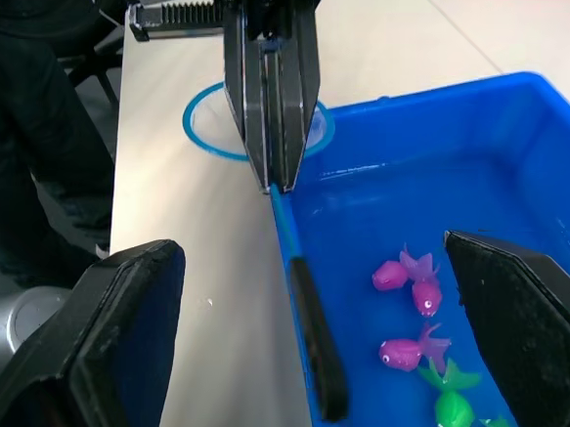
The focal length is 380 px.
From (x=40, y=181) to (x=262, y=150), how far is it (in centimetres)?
90.4

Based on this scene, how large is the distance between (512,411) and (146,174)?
0.351 m

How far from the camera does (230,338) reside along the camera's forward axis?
0.858 feet

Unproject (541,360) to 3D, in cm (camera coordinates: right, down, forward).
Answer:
(4.4, 2.5, 6.4)

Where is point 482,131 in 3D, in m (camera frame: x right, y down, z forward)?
(0.144, -0.060, 0.276)

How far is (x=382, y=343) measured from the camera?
0.729ft

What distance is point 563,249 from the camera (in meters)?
0.253

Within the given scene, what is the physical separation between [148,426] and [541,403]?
0.226 feet

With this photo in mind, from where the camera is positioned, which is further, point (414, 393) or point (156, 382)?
point (414, 393)

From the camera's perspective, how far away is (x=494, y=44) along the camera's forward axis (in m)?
0.442

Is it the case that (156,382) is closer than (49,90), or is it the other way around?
(156,382)

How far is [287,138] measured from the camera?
13.5 cm

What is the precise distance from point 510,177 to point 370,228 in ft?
0.411

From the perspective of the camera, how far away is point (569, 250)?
0.820 ft

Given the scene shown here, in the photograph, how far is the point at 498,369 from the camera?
0.076 meters

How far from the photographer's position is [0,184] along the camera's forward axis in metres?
0.745

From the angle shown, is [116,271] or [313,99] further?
[313,99]
